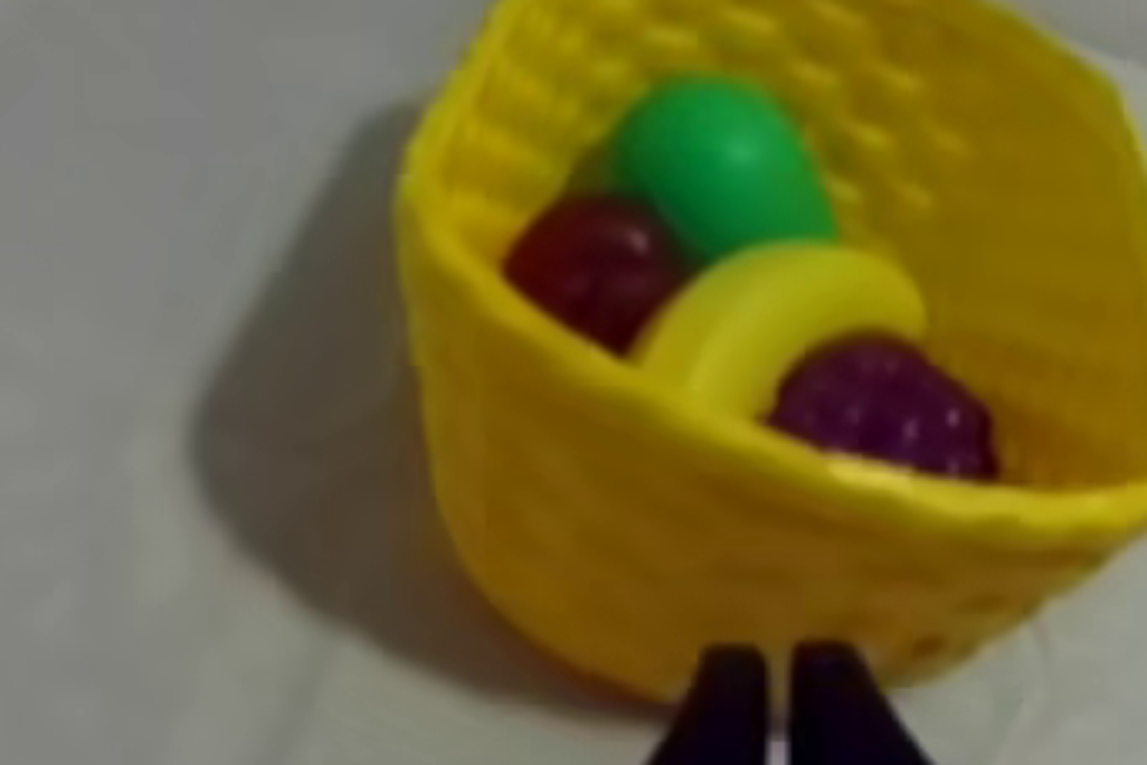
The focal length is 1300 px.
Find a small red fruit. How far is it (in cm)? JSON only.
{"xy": [598, 256], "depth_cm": 35.9}
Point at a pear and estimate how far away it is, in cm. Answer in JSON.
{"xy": [716, 159], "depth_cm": 38.2}
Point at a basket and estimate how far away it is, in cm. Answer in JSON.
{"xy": [632, 511], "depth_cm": 26.4}
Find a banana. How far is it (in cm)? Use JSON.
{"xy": [773, 317], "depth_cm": 34.4}
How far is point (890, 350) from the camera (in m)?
0.35
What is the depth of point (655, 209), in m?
0.38
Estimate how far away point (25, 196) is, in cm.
38.4
